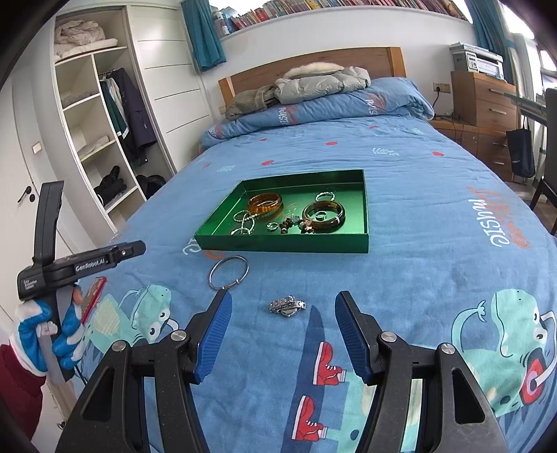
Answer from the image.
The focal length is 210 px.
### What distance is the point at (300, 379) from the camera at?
Seen from the camera, the point at (300, 379) lies at a depth of 184 millimetres.

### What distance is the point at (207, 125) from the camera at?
Seen from the camera, the point at (207, 125) lies at a depth of 1760 millimetres.

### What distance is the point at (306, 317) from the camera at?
Seen from the camera, the point at (306, 317) lies at a depth of 238 millimetres.

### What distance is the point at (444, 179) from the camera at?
Seen from the camera, the point at (444, 179) lies at a depth of 389 millimetres.

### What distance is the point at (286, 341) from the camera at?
Seen from the camera, the point at (286, 341) lies at a depth of 220 millimetres.

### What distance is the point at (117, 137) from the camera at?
Seen from the camera, the point at (117, 137) lies at a depth of 986 millimetres.

